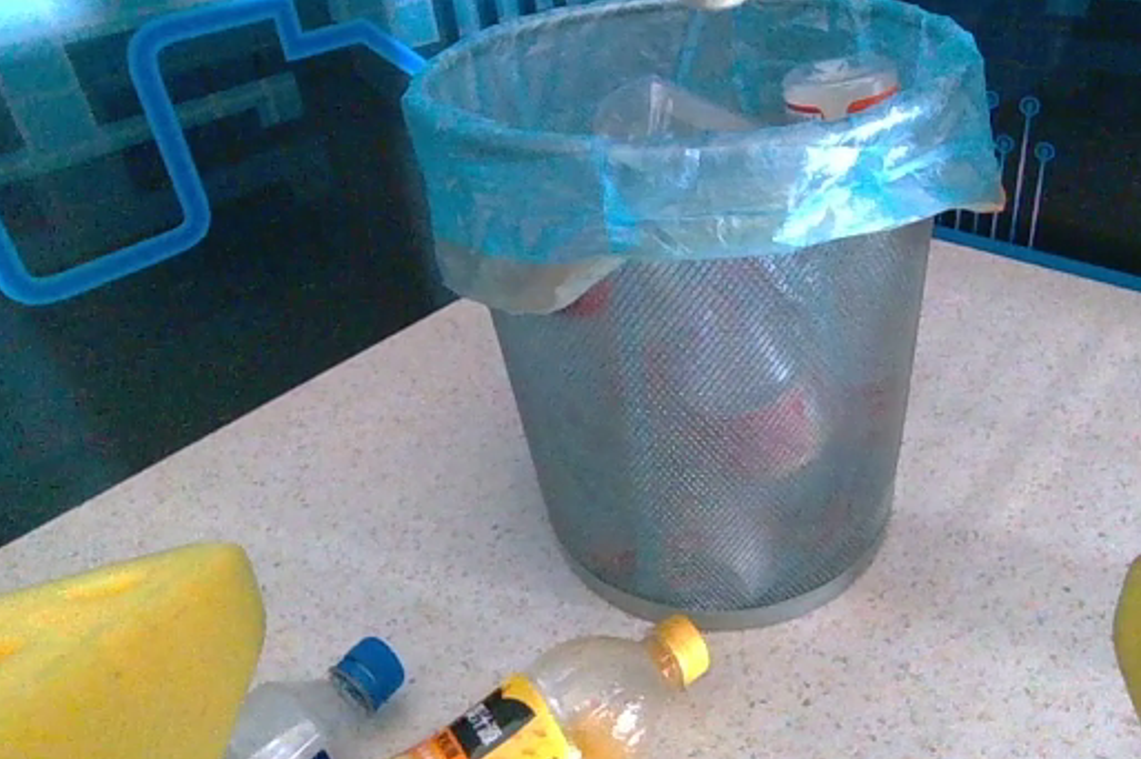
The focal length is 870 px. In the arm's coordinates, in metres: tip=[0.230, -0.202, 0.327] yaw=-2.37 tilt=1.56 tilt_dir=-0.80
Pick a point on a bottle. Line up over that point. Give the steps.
Bottle: pixel (560, 731)
Where the gripper would land: below the image
Error right in the image ≈ -0.068 m
Error up in the image ≈ 0.161 m
Image right, in the arm's axes = (cos(yaw), sin(yaw)) = (cos(-2.37), sin(-2.37)) = (-0.717, -0.697)
Image up, in the arm's axes = (-sin(yaw), cos(yaw)) = (0.697, -0.717)
Move = error right × image right + error up × image up = -0.068 × (-0.717, -0.697) + 0.161 × (0.697, -0.717) = (0.161, -0.068) m
Goal = tip + move = (0.230, -0.202) + (0.161, -0.068) = (0.391, -0.270) m
Distance to move = √(0.161² + (-0.068)²) = 0.175 m
Lined up to begin with (within 0.02 m)? 0.175 ≥ 0.02, so no
